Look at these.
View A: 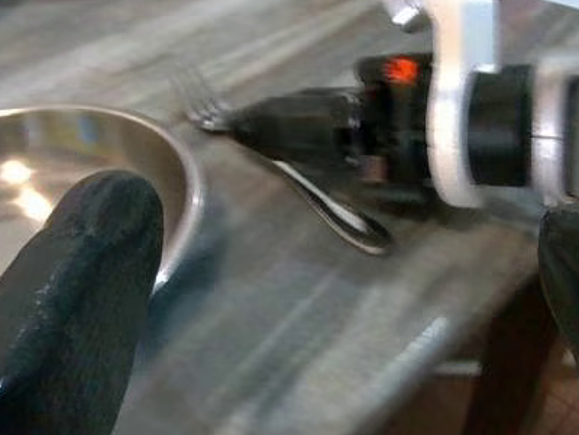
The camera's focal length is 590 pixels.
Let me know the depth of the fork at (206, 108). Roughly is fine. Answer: Approx. 32 cm
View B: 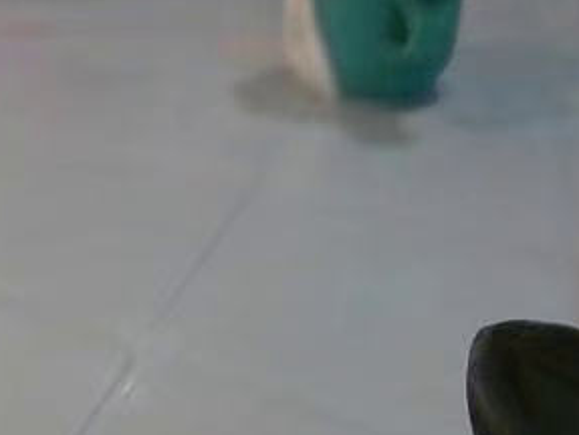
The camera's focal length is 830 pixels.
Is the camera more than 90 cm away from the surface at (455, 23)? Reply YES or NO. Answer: NO
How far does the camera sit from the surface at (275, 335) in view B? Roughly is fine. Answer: Approx. 23 cm
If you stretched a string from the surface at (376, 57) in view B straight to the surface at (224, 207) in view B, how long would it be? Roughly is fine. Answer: Approx. 10 cm
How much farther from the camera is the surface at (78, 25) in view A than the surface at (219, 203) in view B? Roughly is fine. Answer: 13 cm
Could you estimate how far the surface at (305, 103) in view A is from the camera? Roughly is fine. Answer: Approx. 25 cm
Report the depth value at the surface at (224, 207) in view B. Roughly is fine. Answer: Approx. 29 cm
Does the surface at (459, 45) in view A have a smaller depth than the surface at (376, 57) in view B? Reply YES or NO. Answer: YES
